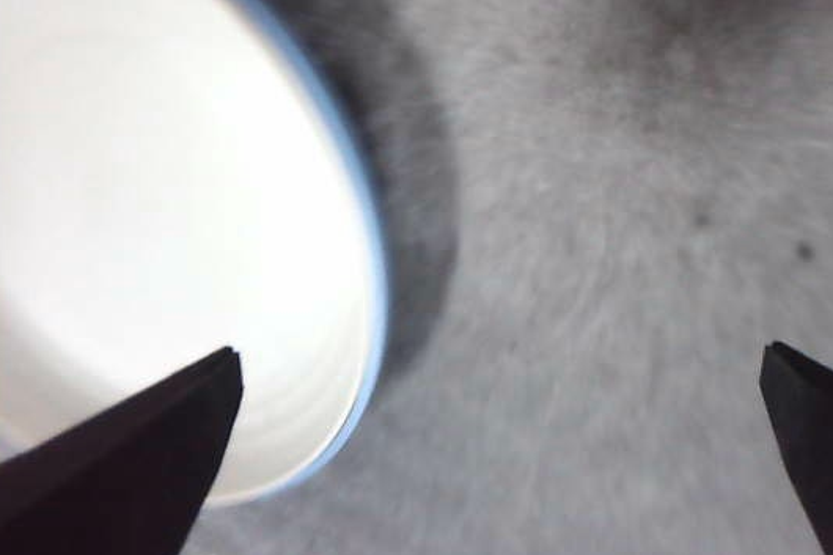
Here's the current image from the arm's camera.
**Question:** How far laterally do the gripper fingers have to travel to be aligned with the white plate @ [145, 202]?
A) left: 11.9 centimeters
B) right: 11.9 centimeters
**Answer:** A)

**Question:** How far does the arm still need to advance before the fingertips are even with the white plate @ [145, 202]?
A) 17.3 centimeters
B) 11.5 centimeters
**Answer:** B)

